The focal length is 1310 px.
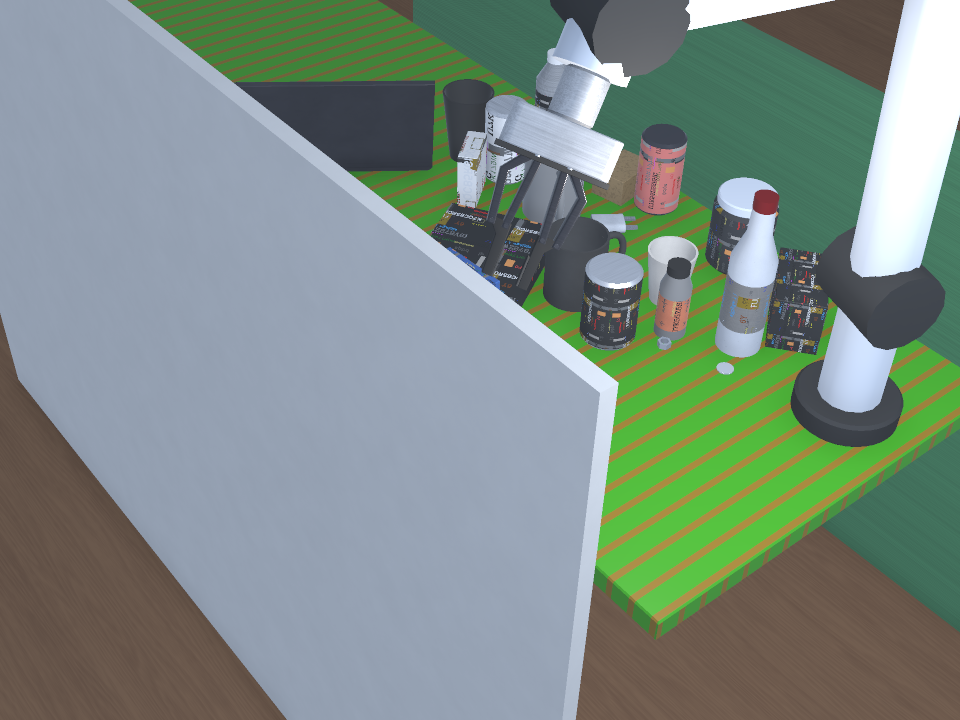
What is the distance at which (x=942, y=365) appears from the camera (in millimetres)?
1710

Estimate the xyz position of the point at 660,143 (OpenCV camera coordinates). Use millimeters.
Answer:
(258, -309, 1876)

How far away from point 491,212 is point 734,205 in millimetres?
601

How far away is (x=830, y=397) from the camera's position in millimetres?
1591

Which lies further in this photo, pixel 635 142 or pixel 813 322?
pixel 635 142

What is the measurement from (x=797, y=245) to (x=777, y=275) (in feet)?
1.898

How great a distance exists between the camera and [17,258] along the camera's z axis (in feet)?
7.744

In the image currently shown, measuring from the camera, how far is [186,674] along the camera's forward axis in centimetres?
222.5

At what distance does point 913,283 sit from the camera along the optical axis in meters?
1.440

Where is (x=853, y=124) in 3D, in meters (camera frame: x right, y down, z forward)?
(0.588, -0.371, 2.066)

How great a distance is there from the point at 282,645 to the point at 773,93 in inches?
46.92

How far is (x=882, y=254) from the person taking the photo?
4.707 ft

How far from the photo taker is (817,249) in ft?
7.334

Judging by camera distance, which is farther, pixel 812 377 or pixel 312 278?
pixel 812 377

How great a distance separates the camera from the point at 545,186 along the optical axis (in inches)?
74.09

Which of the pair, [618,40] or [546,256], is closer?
[618,40]

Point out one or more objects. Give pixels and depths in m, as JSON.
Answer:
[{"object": "mug", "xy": [573, 264], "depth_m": 1.723}]

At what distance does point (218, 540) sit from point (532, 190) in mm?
736
